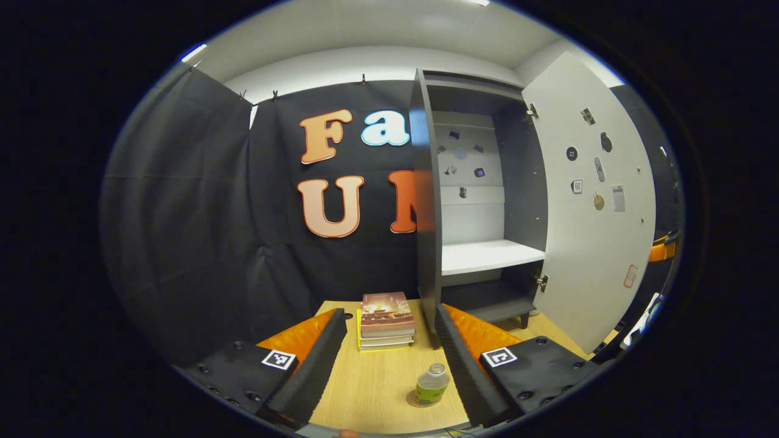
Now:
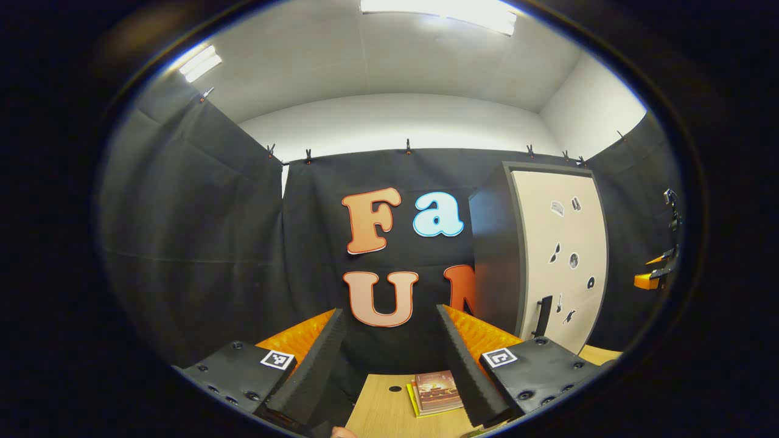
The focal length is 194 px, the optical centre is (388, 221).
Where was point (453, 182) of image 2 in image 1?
[401, 103]
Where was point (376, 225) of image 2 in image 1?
[328, 138]
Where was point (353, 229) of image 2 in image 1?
[308, 143]
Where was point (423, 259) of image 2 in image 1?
[370, 165]
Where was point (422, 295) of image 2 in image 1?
[367, 199]
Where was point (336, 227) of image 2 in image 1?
[294, 145]
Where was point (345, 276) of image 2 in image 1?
[299, 185]
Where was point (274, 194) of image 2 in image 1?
[242, 127]
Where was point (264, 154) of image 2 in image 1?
[236, 97]
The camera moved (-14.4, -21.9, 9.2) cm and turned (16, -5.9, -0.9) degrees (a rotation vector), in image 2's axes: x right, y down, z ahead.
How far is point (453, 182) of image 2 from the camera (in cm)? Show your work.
Same point in image 1: (401, 103)
Lens distortion: too large to triangulate
Estimated depth ≈ 90.7 cm
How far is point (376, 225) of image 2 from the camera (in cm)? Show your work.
Same point in image 1: (328, 138)
Lens distortion: too large to triangulate
Estimated depth ≈ 88.0 cm
